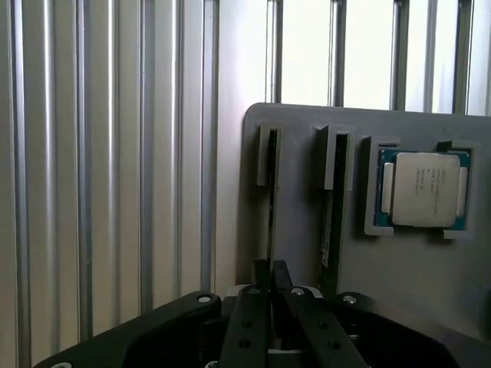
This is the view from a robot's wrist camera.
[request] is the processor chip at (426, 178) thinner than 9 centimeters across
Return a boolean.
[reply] True
